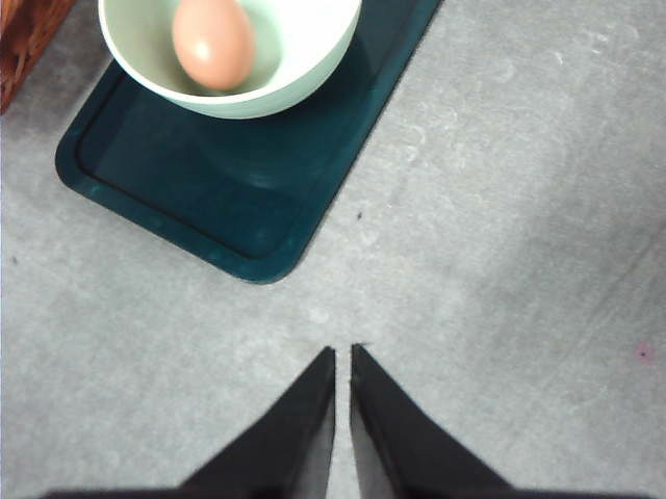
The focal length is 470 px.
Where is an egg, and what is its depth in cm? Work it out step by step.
Location: (211, 30)
Edges: (174, 45), (254, 45)
Size in the image = 254 - 174 = 80 px
True size ~ 4.0 cm
Distance = focal length * true size / size in the image = 470 * 4.0 / 80 = 23.5 cm
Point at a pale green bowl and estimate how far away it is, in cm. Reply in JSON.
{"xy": [304, 35], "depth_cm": 27.8}
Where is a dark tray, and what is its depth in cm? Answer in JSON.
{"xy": [239, 192], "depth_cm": 26.7}
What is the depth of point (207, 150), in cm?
27.5
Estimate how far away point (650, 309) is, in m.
0.24
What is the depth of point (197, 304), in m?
0.26
